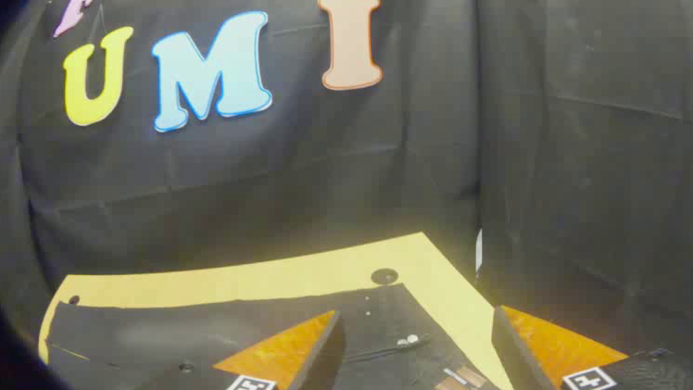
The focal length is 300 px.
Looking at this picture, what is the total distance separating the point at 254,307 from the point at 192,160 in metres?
0.41

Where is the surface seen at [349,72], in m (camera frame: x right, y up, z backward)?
(-0.005, 0.326, -0.652)

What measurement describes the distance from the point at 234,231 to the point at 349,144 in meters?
0.39

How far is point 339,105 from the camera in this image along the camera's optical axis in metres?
0.69

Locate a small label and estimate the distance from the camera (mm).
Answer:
(462,382), 297 mm

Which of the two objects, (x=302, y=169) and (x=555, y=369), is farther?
(x=302, y=169)

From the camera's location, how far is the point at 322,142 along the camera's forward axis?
70.9 centimetres

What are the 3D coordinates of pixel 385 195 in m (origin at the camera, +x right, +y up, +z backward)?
(0.103, 0.000, -0.771)

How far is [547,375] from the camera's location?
2.58 inches

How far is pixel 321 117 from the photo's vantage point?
2.261ft

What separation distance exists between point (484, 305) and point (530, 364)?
42.4cm

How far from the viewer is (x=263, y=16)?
57.7cm

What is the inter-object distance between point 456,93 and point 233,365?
2.435ft

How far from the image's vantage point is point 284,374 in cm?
8.9

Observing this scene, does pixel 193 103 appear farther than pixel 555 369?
Yes

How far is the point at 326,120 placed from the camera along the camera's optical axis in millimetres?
693

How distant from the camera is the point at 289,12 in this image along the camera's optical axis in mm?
582

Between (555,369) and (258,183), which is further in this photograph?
(258,183)

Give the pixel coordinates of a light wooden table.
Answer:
(258, 272)
